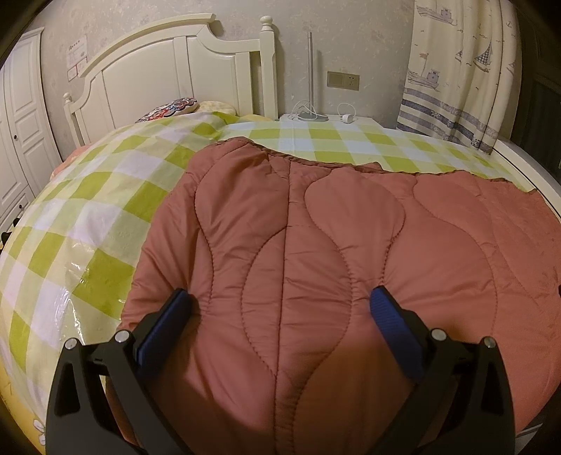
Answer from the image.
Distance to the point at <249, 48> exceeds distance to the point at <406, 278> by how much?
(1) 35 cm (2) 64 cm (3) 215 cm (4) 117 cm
(2) 64 cm

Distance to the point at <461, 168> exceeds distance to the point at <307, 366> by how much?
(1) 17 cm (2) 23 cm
(2) 23 cm

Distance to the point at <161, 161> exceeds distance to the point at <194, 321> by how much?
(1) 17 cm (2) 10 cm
(1) 17 cm

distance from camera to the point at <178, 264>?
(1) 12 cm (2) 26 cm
(1) 12 cm

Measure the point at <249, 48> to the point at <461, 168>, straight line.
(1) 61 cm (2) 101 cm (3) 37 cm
(2) 101 cm

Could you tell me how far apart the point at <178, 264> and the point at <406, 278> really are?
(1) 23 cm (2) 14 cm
(2) 14 cm

